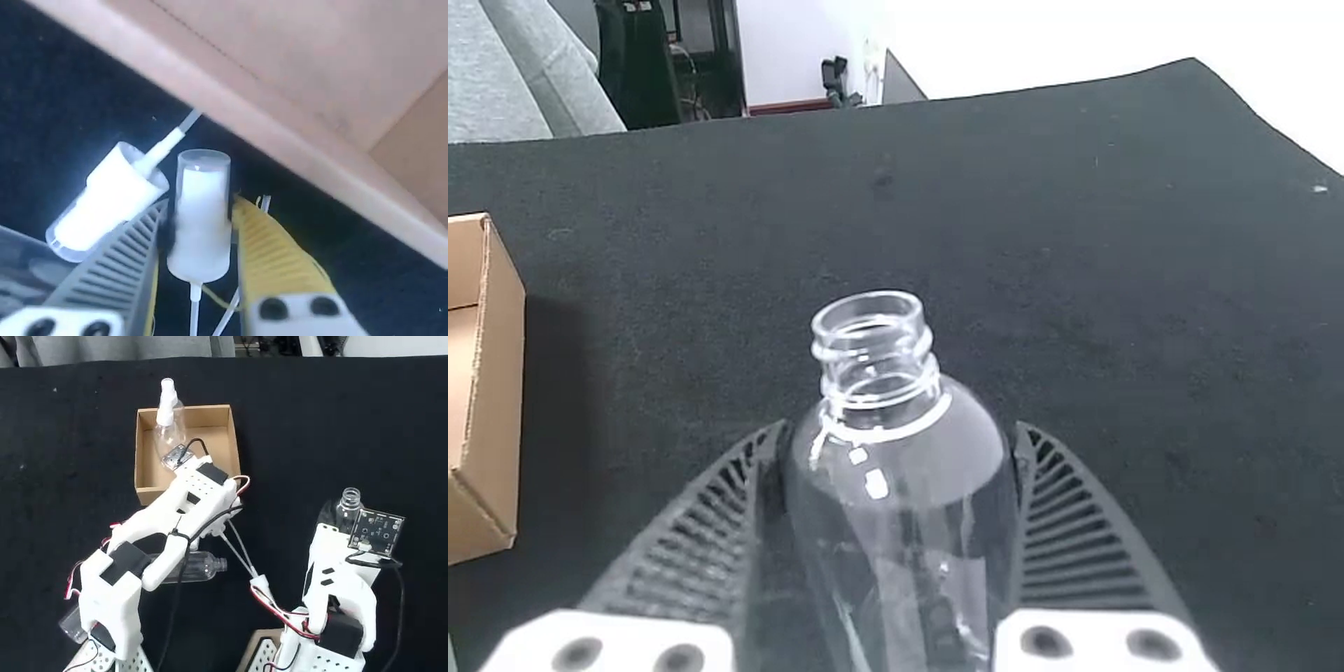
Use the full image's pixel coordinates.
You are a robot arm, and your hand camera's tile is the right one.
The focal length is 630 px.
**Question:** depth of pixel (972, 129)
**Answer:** Somewhere near 0.440 metres.

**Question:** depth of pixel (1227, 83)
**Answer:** Somewhere near 0.484 metres.

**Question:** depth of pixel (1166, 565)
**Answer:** Somewhere near 0.239 metres.

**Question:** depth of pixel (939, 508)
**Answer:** Somewhere near 0.105 metres.

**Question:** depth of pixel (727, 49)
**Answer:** Somewhere near 1.727 metres.

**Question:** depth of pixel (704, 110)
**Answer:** Somewhere near 1.787 metres.

